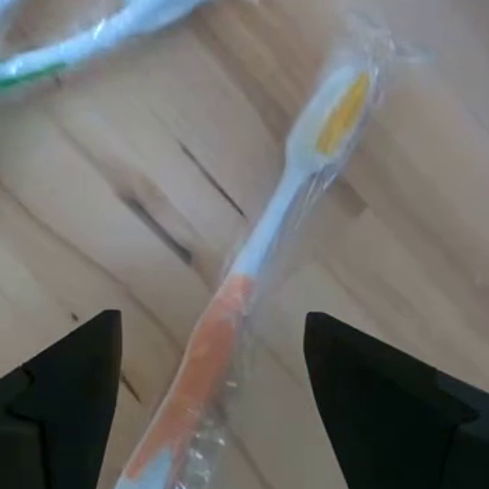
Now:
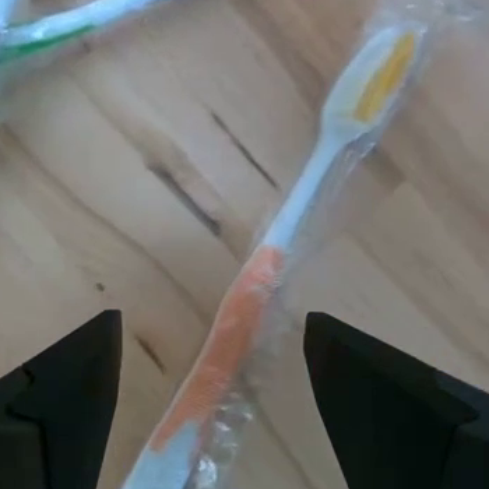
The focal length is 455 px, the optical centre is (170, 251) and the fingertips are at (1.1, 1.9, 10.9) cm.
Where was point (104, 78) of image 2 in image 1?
[76, 112]
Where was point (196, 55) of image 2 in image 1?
[165, 90]
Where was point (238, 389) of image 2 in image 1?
[211, 416]
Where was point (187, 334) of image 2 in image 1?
[160, 362]
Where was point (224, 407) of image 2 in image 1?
[197, 434]
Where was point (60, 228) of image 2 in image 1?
[34, 259]
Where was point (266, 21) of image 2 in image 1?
[232, 59]
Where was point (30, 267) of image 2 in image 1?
[2, 298]
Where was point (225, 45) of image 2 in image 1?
[193, 81]
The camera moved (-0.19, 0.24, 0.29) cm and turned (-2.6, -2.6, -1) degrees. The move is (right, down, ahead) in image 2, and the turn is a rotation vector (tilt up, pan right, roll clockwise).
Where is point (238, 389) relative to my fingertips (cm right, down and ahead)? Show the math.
Match in image 1: (211, 416)
Lens distortion: small, but the point shifts too little to triangulate reliably
Estimated depth ~ 12.1 cm
Right of the camera = (x - centre x) * depth / focal length = (238 - 170) * 12.1 / 455 = 1.8 cm
Down from the camera = (y - centre y) * depth / focal length = (389 - 251) * 12.1 / 455 = 3.7 cm
Offset = (right, down, depth) - fingertips = (1.8, 3.7, 12.1) - (1.1, 1.9, 10.9) = (0.7, 1.8, 1.2) cm
Between the fingers? no
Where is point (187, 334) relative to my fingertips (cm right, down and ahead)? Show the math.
Match in image 1: (160, 362)
Lens distortion: small
Corrected for the turn = (160, 362) rotated by (2.6, 2.6, 1) degrees = (179, 340)
Disparity in x = 179 - 187 = -8 px, too small to triangulate
Estimated depth ~ 12.2 cm
Right of the camera = (x - centre x) * depth / focal length = (187 - 170) * 12.2 / 455 = 0.5 cm
Down from the camera = (y - centre y) * depth / focal length = (334 - 251) * 12.2 / 455 = 2.2 cm
Offset = (right, down, depth) - fingertips = (0.5, 2.2, 12.2) - (1.1, 1.9, 10.9) = (-0.6, 0.3, 1.3) cm
Between the fingers? maybe
